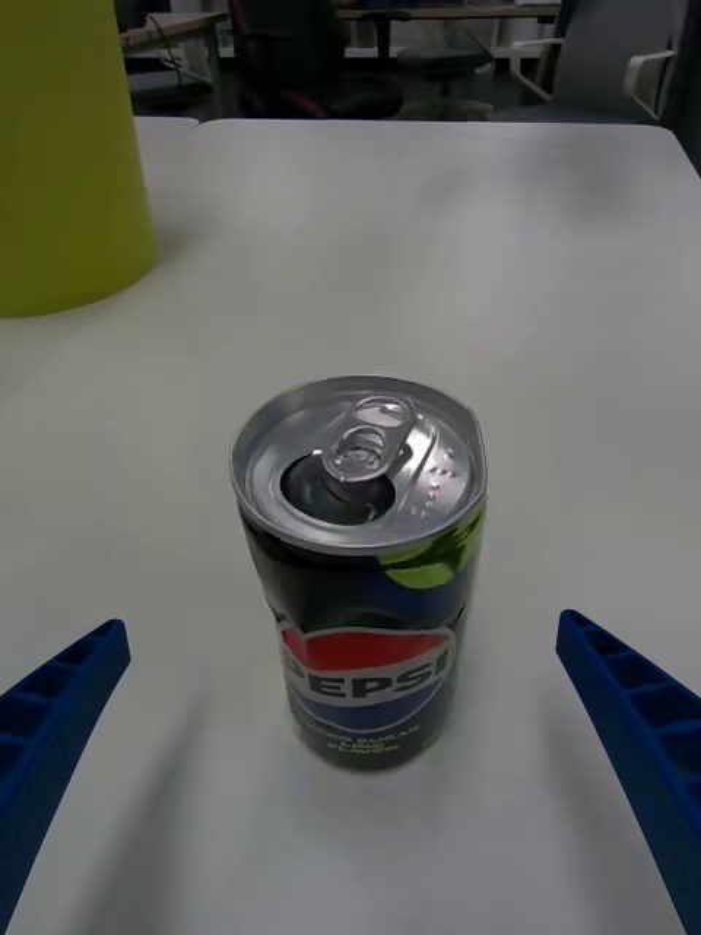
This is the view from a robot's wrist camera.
Input: How far should the jaws open to grab the can? Tell me briefly.
Output: 4.7 centimeters wide.
Input: Find the distance between the can and the camera. Tell me briefly.
Output: Close to 10.5 centimeters.
